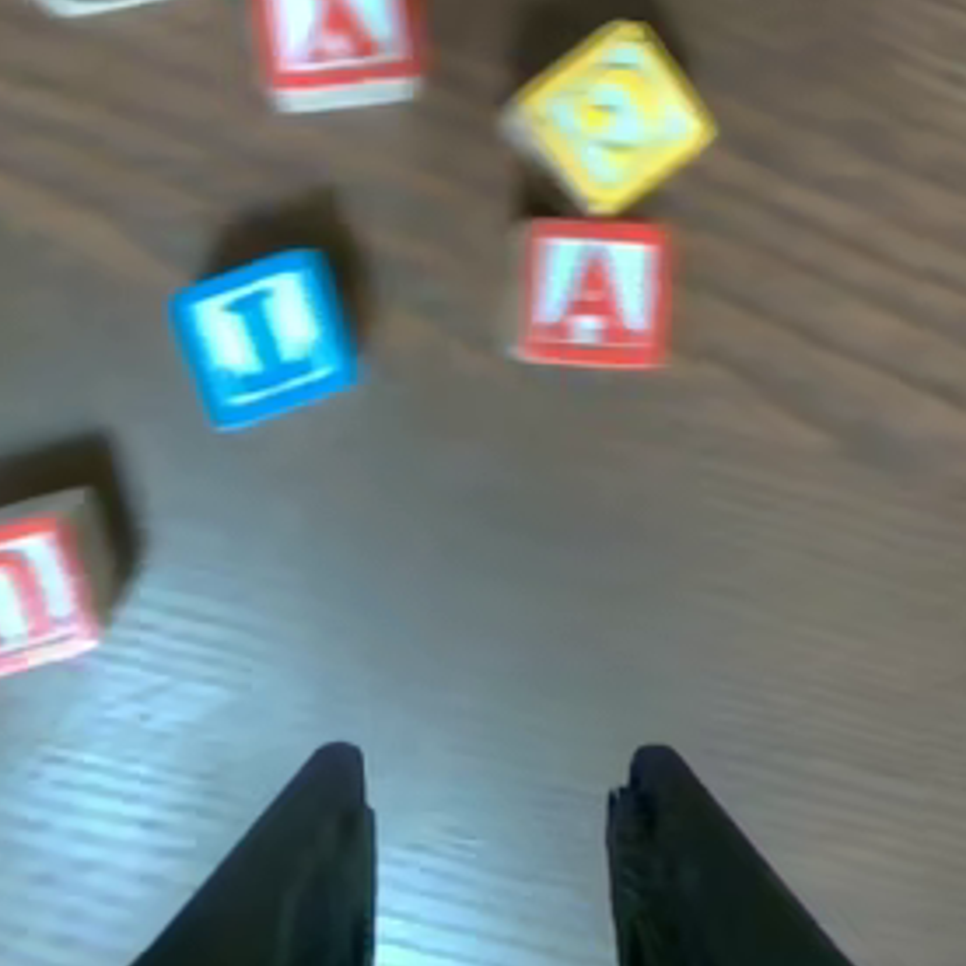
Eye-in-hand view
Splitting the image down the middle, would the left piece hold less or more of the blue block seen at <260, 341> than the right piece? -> more
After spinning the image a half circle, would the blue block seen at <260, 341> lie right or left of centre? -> right
